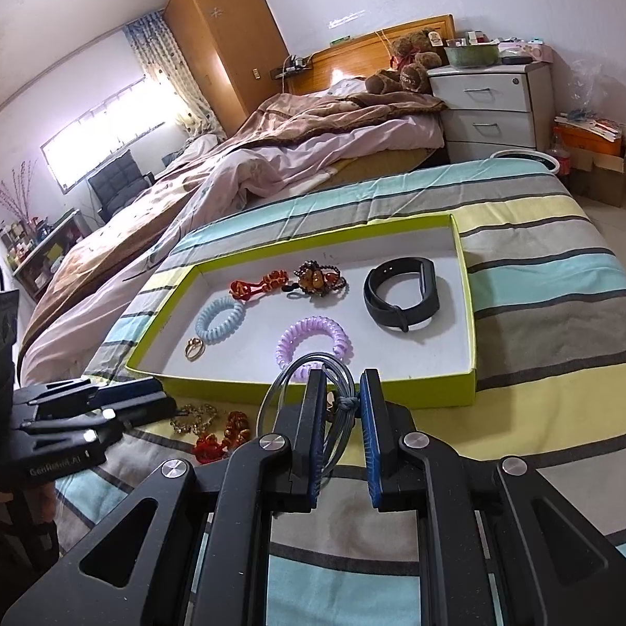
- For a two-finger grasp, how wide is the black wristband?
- 51 mm.
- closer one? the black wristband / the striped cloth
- The striped cloth.
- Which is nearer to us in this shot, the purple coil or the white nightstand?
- The purple coil.
